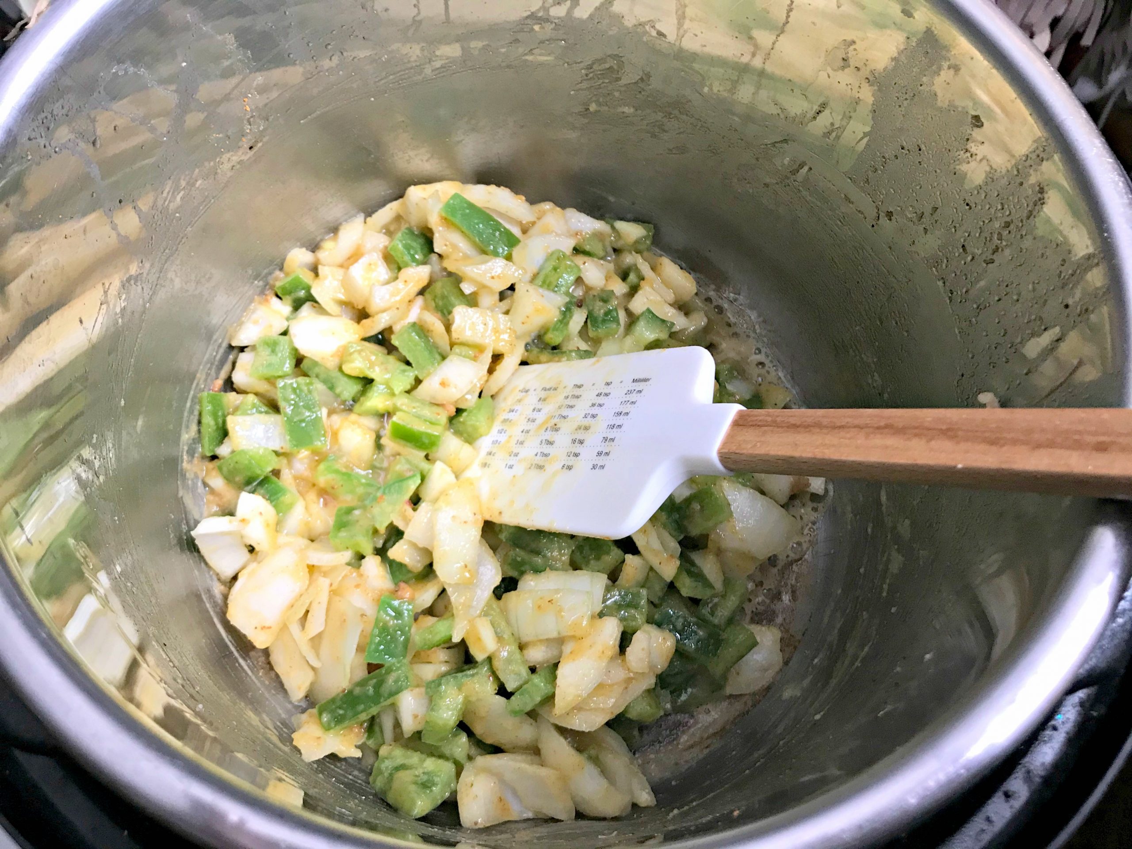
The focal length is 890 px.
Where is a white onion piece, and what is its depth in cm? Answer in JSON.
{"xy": [754, 523], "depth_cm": 30.1}
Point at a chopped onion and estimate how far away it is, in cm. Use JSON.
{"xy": [266, 594], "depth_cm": 26.4}
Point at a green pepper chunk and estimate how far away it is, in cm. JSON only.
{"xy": [506, 649], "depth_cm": 26.8}
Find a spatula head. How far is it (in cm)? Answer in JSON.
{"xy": [600, 439], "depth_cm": 26.2}
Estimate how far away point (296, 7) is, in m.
0.270
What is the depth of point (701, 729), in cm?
28.7
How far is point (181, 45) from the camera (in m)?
0.254
